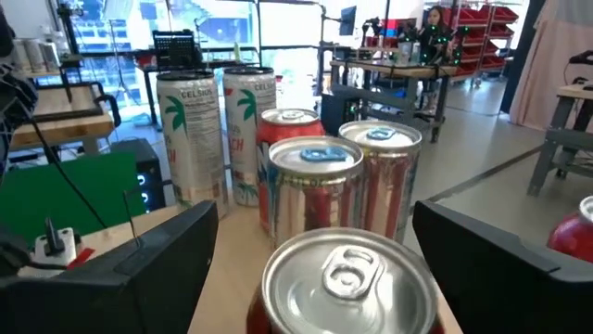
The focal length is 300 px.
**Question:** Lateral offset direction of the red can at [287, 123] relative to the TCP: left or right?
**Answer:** left

